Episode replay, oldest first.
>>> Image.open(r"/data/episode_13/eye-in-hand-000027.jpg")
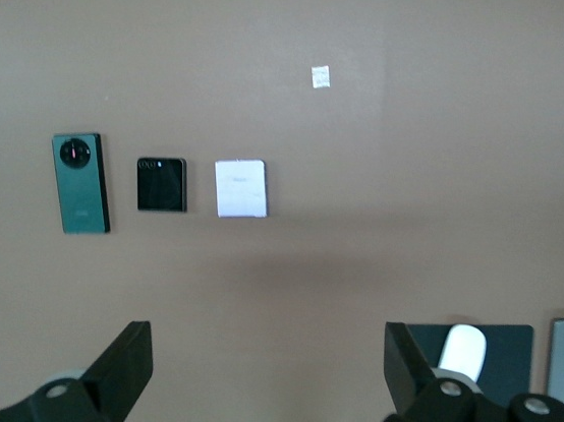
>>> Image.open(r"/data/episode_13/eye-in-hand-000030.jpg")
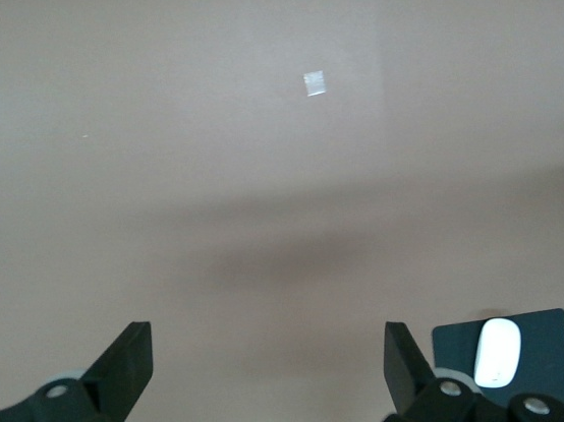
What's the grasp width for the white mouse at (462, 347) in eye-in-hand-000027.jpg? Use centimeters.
6.3 cm.

